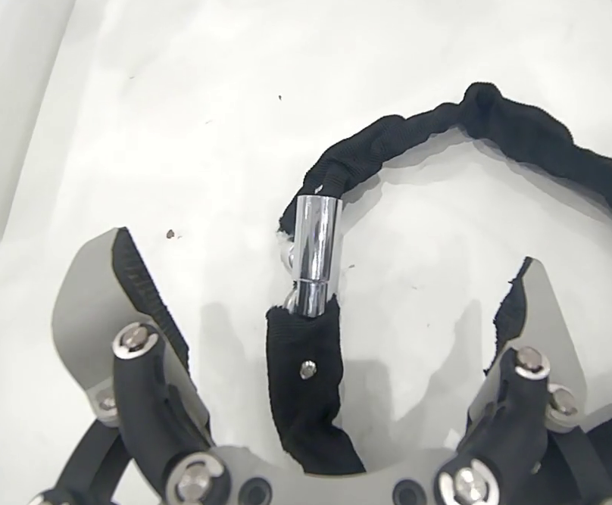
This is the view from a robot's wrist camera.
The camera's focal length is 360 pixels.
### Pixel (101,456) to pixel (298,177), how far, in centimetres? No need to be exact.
15 centimetres

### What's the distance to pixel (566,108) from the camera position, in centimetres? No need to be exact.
19 centimetres

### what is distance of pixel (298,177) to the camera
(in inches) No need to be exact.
8 inches

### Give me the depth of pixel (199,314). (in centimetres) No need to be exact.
18 centimetres

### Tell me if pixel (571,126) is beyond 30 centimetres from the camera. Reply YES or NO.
NO

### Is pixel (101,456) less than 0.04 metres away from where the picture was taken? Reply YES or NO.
NO

